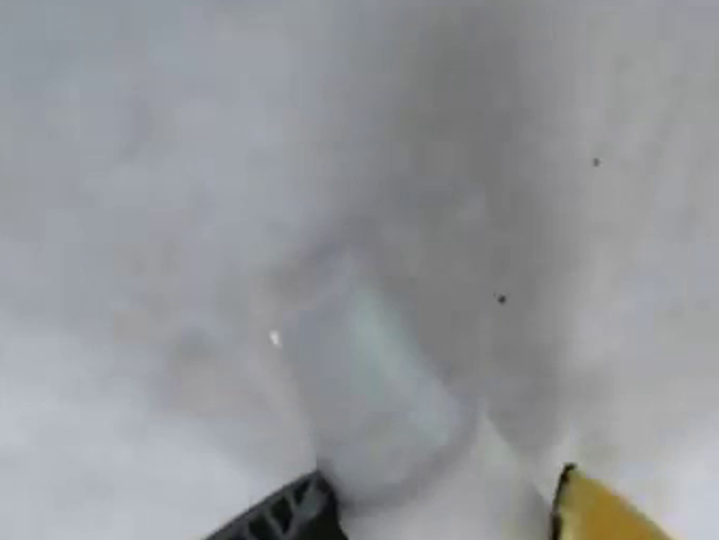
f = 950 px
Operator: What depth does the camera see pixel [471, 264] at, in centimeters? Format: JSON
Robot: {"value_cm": 12.4}
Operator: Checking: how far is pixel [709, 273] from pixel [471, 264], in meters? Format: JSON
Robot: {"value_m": 0.034}
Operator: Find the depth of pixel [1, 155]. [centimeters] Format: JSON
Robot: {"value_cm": 11.4}
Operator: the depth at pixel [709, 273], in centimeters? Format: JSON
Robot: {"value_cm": 12.8}
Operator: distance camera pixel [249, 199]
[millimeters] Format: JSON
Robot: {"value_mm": 118}
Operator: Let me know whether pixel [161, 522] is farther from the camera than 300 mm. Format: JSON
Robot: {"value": false}
